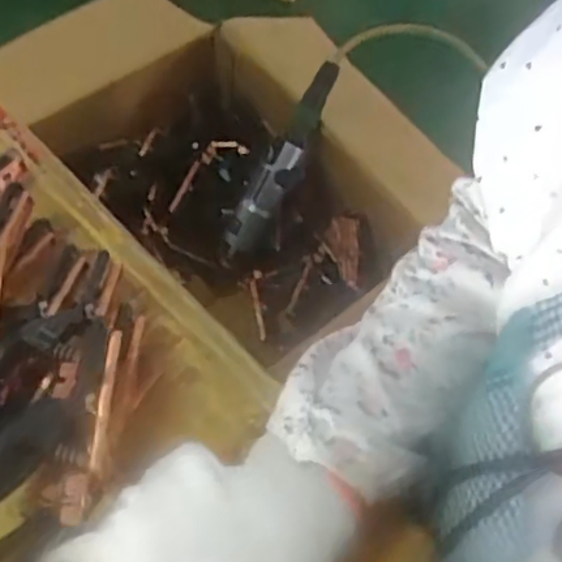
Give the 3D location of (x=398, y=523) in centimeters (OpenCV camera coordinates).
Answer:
(6.2, 12.8, 39.8)

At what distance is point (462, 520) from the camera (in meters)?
0.329

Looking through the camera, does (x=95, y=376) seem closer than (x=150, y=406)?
Yes

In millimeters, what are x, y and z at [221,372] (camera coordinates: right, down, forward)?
(-36, 55, 442)

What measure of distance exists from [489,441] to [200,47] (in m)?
0.596

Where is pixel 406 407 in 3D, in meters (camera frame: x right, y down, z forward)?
(0.060, 0.061, 0.358)

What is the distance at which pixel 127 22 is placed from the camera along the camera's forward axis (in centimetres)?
77.9

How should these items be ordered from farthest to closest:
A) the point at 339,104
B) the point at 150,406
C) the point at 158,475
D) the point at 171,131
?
the point at 171,131
the point at 339,104
the point at 150,406
the point at 158,475

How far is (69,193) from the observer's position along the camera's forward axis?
51.6 cm

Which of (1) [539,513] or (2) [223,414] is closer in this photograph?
(1) [539,513]

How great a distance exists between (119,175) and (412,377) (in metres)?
0.534

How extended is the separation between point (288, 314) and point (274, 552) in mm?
477

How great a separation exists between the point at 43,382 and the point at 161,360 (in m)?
0.070

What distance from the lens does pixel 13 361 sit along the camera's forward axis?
15.31 inches

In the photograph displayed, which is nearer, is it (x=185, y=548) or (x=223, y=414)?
(x=185, y=548)

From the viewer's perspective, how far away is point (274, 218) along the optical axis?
76.7 centimetres

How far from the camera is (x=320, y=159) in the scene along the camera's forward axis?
782 millimetres

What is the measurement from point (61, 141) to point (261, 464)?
1.809 feet

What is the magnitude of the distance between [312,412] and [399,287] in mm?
88

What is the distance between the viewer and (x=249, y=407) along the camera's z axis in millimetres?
432

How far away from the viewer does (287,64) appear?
86.0 cm

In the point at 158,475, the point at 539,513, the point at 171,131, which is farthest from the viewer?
the point at 171,131

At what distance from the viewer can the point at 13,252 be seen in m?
0.454
